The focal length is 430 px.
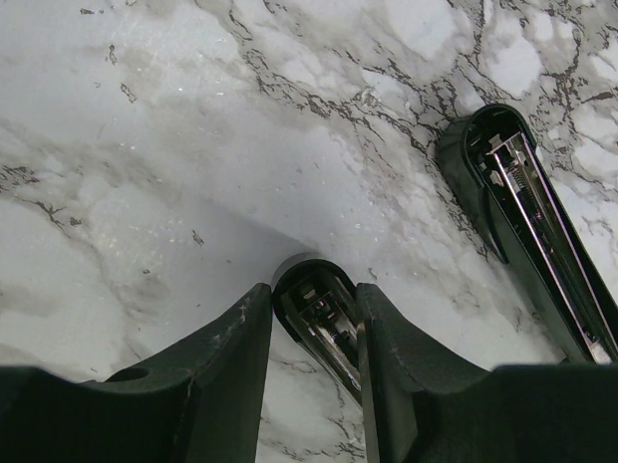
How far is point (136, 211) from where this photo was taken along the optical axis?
156 mm

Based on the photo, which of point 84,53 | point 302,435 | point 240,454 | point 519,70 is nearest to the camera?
point 240,454

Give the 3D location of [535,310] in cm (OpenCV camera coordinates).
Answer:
(10.5, 3.6, 19.1)

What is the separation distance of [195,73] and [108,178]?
47 millimetres

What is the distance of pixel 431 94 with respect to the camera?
0.163m

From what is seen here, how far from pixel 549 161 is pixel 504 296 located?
2.43 inches

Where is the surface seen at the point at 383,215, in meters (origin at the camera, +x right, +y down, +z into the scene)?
(0.030, -0.006, 0.171)

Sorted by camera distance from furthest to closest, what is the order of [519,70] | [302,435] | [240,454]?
[302,435] > [519,70] > [240,454]

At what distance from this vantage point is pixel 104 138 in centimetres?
14.9

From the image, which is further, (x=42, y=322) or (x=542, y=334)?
(x=542, y=334)

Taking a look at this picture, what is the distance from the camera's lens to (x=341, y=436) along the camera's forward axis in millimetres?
191

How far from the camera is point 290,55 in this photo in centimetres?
15.3

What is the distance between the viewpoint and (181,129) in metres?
0.152

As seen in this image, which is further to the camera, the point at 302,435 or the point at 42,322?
the point at 302,435

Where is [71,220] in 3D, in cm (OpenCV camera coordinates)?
(-8.2, -0.4, 15.4)

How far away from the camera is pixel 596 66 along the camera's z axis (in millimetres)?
171

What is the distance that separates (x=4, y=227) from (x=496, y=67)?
0.187m

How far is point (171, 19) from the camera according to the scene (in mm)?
145

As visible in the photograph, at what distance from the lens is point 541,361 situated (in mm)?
200

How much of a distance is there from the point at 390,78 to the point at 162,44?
8.0 centimetres

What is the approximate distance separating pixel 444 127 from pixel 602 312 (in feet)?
0.329

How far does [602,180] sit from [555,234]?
2.11 inches

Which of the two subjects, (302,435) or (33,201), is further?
(302,435)
